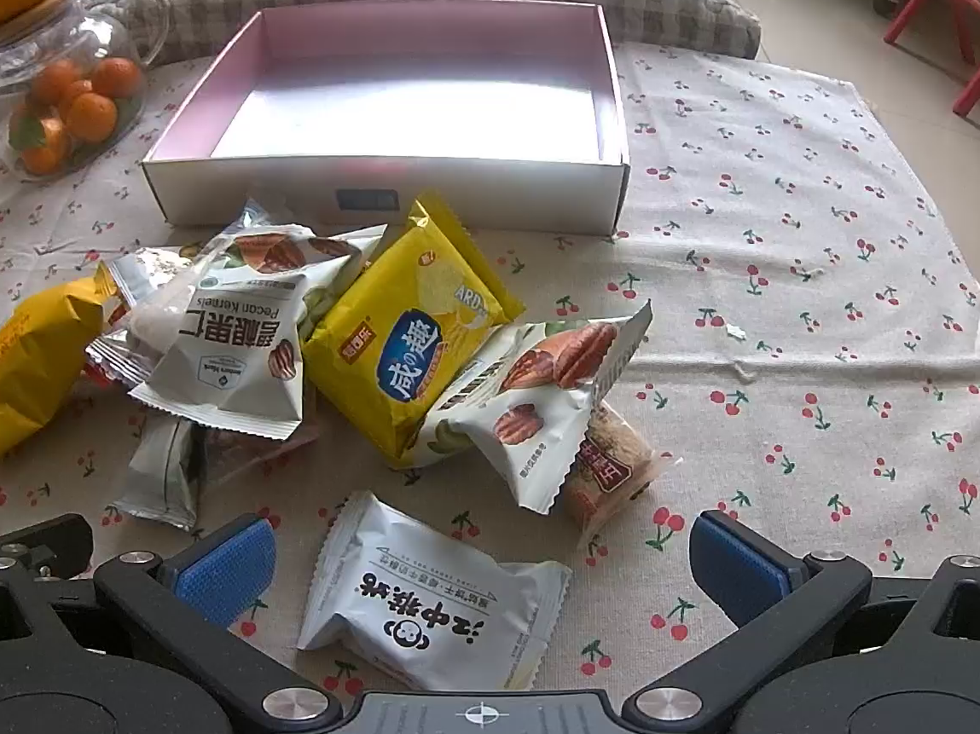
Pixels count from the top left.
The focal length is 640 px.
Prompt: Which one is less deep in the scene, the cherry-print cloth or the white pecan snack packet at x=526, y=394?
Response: white pecan snack packet

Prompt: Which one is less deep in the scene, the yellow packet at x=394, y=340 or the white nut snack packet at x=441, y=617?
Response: white nut snack packet

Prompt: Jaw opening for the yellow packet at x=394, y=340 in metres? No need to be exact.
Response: 0.05

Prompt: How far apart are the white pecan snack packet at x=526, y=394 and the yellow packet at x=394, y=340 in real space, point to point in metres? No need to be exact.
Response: 0.06

